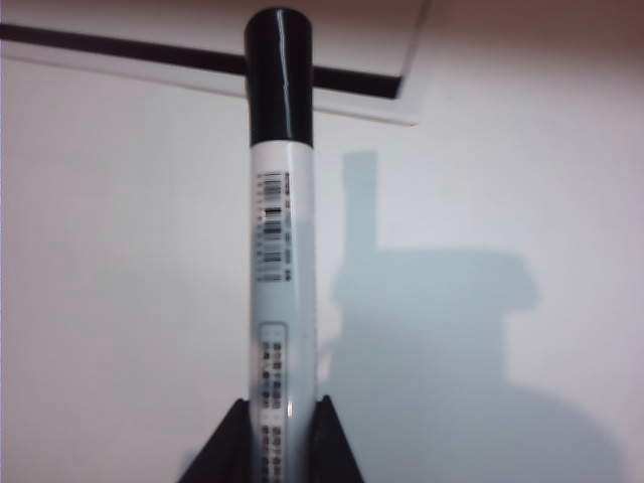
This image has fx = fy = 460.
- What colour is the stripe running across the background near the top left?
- The stripe is black.
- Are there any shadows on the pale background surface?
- Yes, a soft bluish-grey shadow falls on the right side of the surface.
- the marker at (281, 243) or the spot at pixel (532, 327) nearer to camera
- The marker at (281, 243)
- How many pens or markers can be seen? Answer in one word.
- One
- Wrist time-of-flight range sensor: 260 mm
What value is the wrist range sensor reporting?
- 260 mm
